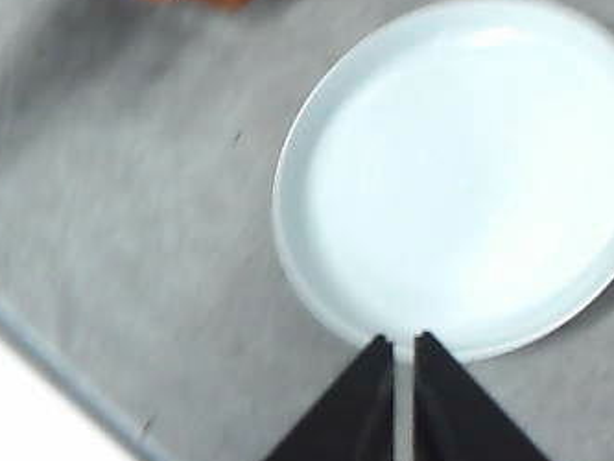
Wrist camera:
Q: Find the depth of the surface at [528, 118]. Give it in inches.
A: 15.1
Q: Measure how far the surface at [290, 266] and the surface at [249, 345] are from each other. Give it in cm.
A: 4.6
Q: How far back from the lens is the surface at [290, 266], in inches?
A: 15.7
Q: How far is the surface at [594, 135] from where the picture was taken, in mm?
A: 365
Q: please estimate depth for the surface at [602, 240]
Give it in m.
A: 0.346
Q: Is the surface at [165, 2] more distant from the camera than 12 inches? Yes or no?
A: yes
